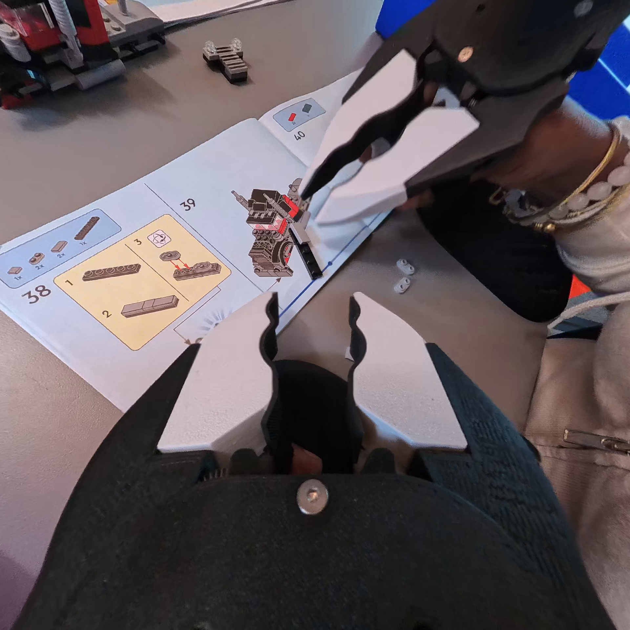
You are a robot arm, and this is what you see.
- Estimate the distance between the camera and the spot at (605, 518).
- Seen from the camera, the spot at (605, 518) lies at a depth of 14.0 cm.
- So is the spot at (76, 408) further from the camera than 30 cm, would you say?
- No.
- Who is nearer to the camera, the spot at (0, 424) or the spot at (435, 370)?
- Measured from the camera, the closer of the spot at (0, 424) and the spot at (435, 370) is the spot at (435, 370).
